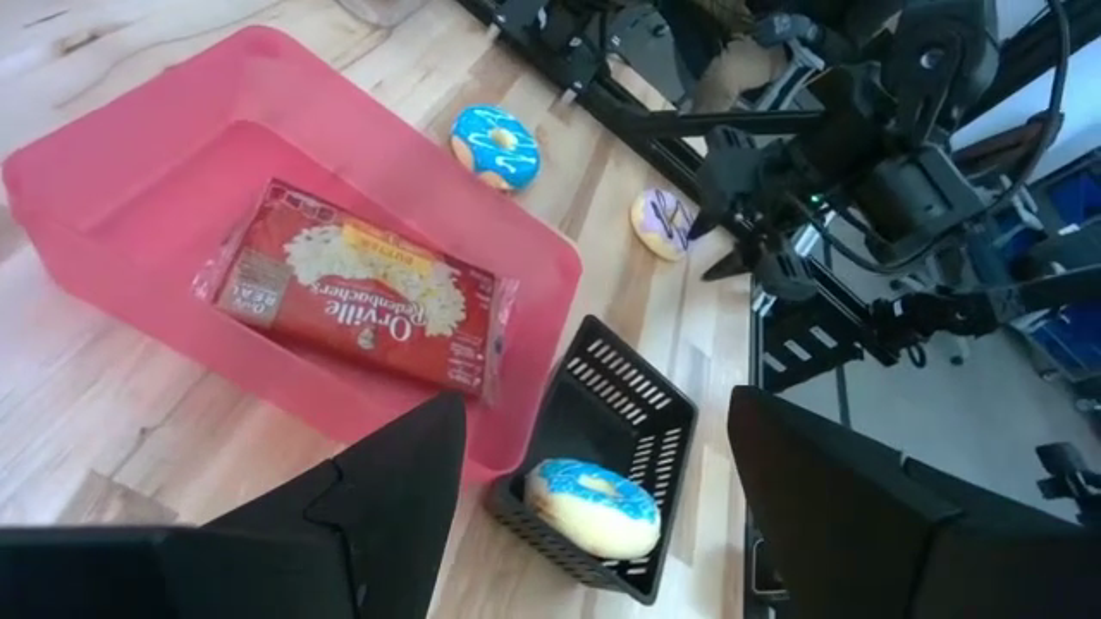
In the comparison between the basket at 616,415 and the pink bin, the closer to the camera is the pink bin.
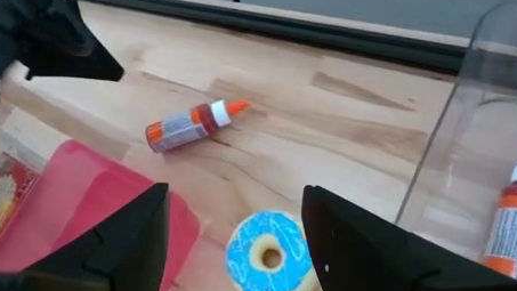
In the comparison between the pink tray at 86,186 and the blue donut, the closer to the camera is the blue donut.
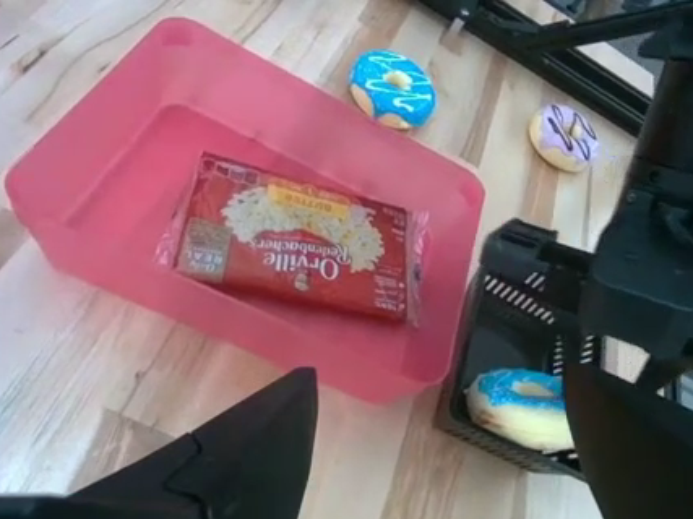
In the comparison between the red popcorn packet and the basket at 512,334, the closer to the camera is the red popcorn packet.
